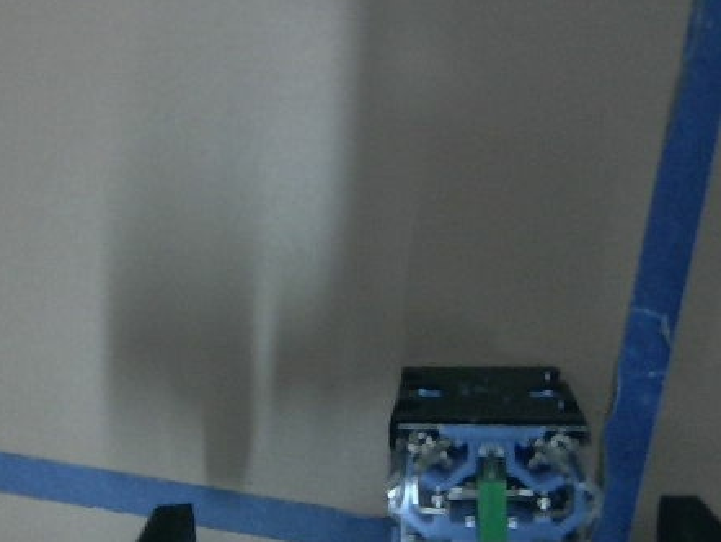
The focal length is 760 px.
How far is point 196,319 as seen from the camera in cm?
16.1

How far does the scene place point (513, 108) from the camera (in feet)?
0.48

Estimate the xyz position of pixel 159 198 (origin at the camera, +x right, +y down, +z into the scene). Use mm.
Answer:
(-41, -15, 155)

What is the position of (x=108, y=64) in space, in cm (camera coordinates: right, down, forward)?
(-5.0, -4.1, 15.0)

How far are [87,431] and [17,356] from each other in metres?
0.02

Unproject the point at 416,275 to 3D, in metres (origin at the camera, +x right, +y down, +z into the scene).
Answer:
(0.012, 0.001, 0.155)

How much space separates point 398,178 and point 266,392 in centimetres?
5.4

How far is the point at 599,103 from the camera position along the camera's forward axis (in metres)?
0.14

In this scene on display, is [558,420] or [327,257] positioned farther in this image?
[327,257]

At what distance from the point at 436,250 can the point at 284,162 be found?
3.5 cm

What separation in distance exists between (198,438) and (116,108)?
7.2 centimetres

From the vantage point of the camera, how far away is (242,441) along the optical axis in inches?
6.55

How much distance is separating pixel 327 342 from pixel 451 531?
46 mm

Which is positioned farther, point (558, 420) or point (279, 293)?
point (279, 293)

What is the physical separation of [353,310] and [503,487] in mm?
47

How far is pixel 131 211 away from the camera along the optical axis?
0.16 m

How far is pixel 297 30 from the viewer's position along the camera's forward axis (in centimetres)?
14.6

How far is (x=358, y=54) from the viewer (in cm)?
14.6

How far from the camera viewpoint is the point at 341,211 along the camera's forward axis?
153 mm

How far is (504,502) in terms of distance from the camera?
13.3 cm
